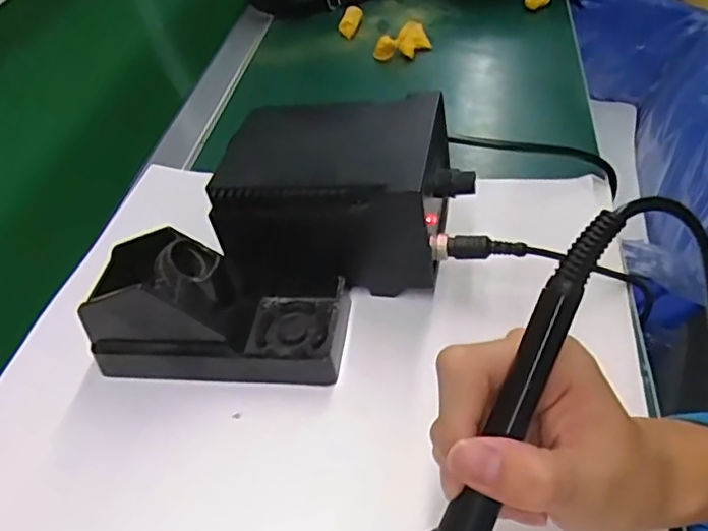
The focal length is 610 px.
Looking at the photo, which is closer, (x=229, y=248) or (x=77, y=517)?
(x=77, y=517)

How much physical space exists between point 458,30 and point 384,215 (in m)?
0.389

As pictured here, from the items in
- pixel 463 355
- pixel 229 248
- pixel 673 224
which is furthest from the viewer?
pixel 673 224

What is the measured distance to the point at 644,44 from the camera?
101.0 cm

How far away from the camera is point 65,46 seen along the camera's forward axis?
48.38 inches

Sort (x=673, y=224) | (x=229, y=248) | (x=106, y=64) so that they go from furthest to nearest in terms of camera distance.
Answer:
(x=106, y=64), (x=673, y=224), (x=229, y=248)

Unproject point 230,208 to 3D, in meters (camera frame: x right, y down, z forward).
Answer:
(-0.078, -0.036, 0.384)

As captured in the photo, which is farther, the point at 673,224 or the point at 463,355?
the point at 673,224

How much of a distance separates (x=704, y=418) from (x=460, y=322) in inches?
5.97

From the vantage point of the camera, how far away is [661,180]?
3.107 ft

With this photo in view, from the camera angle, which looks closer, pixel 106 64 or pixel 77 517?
pixel 77 517

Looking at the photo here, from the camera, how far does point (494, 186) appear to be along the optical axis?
464 millimetres

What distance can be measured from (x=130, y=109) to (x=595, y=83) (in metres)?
0.987

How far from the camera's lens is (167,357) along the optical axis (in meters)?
0.369

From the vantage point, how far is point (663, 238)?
1008 mm

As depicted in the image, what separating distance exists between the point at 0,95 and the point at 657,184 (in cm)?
120.2

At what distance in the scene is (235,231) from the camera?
1.292ft

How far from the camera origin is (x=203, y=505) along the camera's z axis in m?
0.339

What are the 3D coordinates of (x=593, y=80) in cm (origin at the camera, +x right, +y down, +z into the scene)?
(43.5, -33.5, 111.0)

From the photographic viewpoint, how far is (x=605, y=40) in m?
1.010

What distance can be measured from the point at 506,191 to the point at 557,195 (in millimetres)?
41

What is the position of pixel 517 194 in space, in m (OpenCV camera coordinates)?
(0.124, -0.053, 0.462)

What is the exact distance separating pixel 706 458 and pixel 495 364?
4.42 inches
